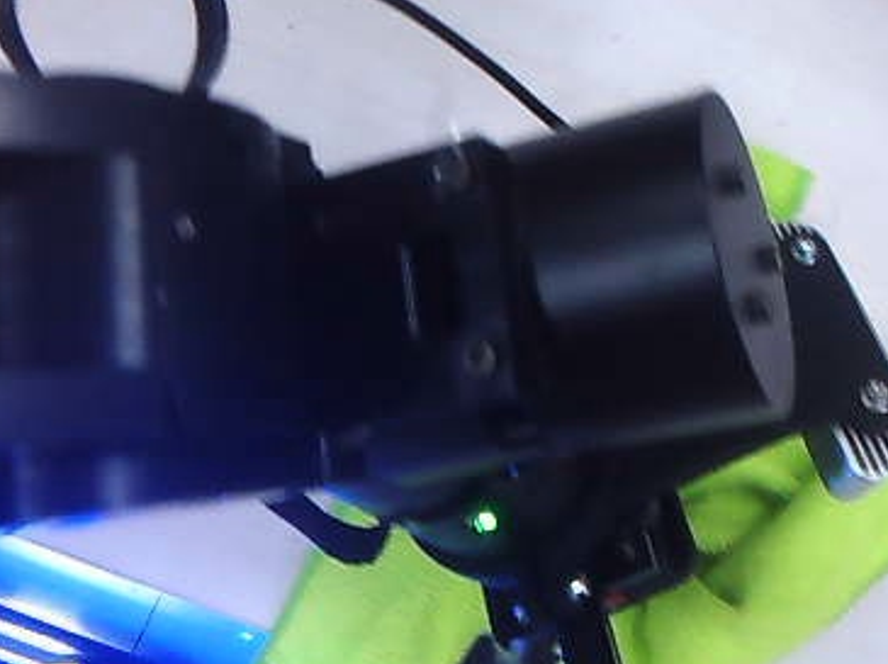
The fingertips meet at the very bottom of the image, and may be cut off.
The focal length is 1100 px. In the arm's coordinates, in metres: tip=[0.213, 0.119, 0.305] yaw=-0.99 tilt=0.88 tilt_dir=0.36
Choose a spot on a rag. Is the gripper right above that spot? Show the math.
Rag: at (828, 548)
Going straight down, the gripper lands at: (372, 586)
Error right in the picture ≈ 0.138 m
Error up in the picture ≈ 0.013 m
Picture right, in the arm's axes = (cos(yaw), sin(yaw)) = (cos(-0.99), sin(-0.99)) = (0.549, -0.836)
Picture up, in the arm's axes = (-sin(yaw), cos(yaw)) = (0.836, 0.549)
Move = error right * picture right + error up * picture up = 0.138 * (0.549, -0.836) + 0.013 * (0.836, 0.549) = (0.087, -0.108) m
New position = tip + move = (0.213, 0.119) + (0.087, -0.108) = (0.300, 0.011) m
Distance to move = sqrt(0.087^2 + (-0.108)^2) = 0.139 m
Lined up (within 0.02 m)? 0.139 >= 0.02, so no
